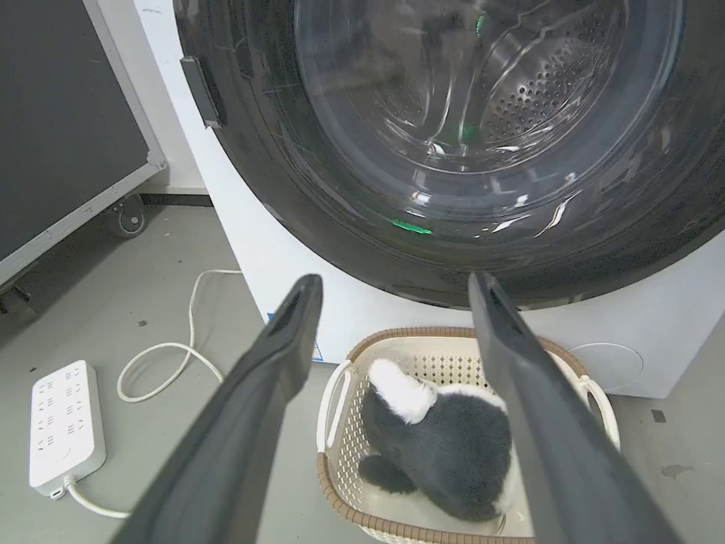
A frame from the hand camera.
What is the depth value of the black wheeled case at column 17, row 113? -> 80.8 centimeters
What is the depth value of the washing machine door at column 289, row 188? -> 37.9 centimeters
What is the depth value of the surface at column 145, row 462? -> 58.5 centimeters
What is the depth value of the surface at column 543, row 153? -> 34.0 centimeters
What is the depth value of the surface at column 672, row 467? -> 43.2 centimeters
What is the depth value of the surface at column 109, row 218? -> 110.8 centimeters
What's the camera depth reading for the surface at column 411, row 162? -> 39.1 centimeters
